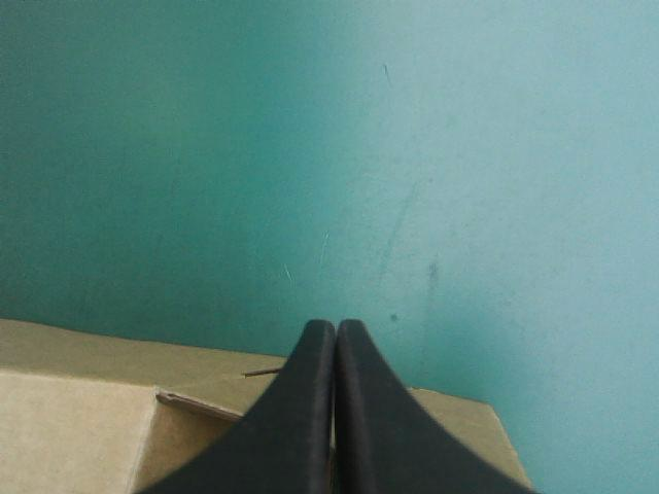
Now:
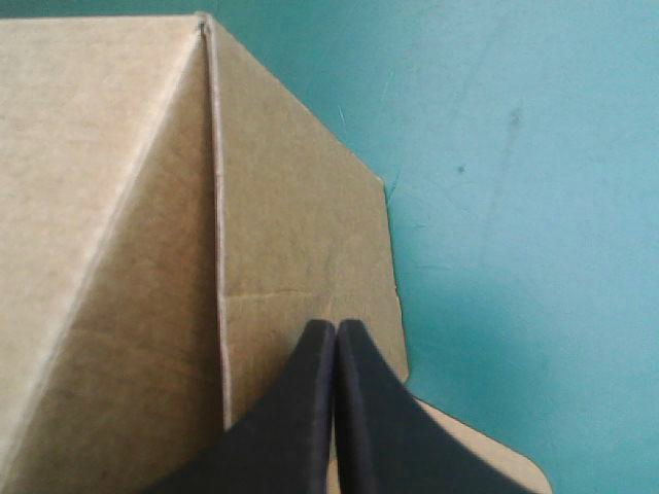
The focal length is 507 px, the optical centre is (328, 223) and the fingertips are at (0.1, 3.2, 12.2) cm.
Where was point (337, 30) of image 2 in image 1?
[277, 201]
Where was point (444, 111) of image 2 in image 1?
[374, 267]
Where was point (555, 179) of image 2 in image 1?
[472, 323]
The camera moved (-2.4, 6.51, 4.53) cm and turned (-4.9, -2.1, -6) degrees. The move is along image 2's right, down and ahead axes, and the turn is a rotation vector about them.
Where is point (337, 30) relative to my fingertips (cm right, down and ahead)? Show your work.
In image 1: (277, 201)
Lens distortion: small
With the camera's turn undone = (277, 201) rotated by (4.9, 2.1, 6) degrees = (300, 153)
Disparity in y = 153 − 30 = 123 px
Pixels from centre = 153 − 223 = -70 px
Depth = (focal length × move down − pixels from centre × move ahead) / disparity = (507 × 6.51 − (-70) × 4.53) / 123 = (3300.57 − (-317.1)) / 123 = 3617.67 / 123 = 29.4 cm
Right of the camera = (x − centre x) × depth / focal length = (337 − 328) × 29.4 / 507 = 0.5 cm
Down from the camera = (y − centre y) × depth / focal length = (30 − 223) × 29.4 / 507 = -11.2 cm
Offset = (right, down, depth) − fingertips = (0.5, -11.2, 29.4) − (0.1, 3.2, 12.2) = (0.4, -14.4, 17.2) cm
Between the fingers? no
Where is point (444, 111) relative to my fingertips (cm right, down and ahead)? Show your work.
In image 1: (374, 267)
Lens distortion: small
With the camera's turn undone = (374, 267) rotated by (4.9, 2.1, 6) degrees = (390, 229)
Disparity in y = 229 − 111 = 118 px
Pixels from centre = 229 − 223 = 6 px
Depth = (focal length × move down − pixels from centre × move ahead) / disparity = (507 × 6.51 − 6 × 4.53) / 118 = (3300.57 − 27.18) / 118 = 3273.39 / 118 = 27.7 cm
Right of the camera = (x − centre x) × depth / focal length = (444 − 328) × 27.7 / 507 = 6.3 cm
Down from the camera = (y − centre y) × depth / focal length = (111 − 223) × 27.7 / 507 = -6.1 cm
Offset = (right, down, depth) − fingertips = (6.3, -6.1, 27.7) − (0.1, 3.2, 12.2) = (6.2, -9.3, 15.5) cm
Between the fingers? no
